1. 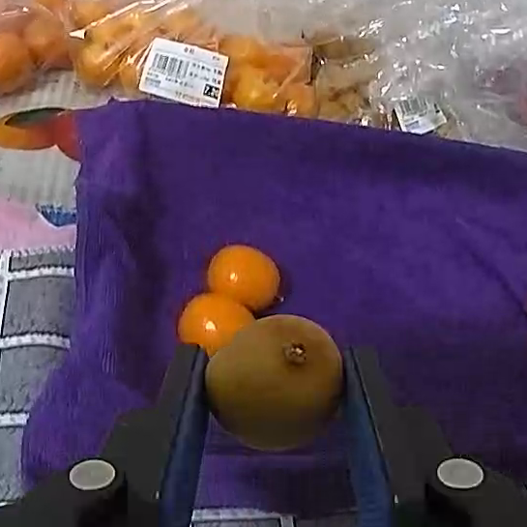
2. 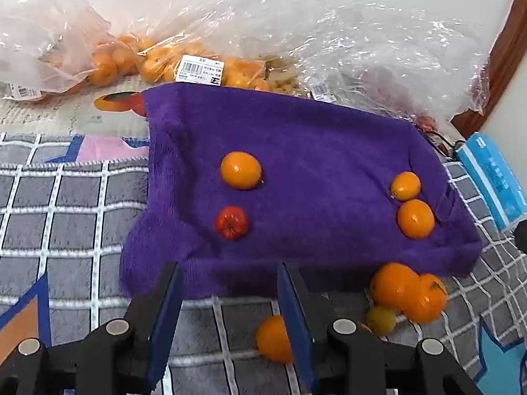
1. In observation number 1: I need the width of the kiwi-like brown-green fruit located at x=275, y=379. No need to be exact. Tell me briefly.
The kiwi-like brown-green fruit located at x=275, y=379 is roughly 3 centimetres across.
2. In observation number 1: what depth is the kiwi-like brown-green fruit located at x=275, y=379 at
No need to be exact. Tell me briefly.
The camera is separated from the kiwi-like brown-green fruit located at x=275, y=379 by 10 centimetres.
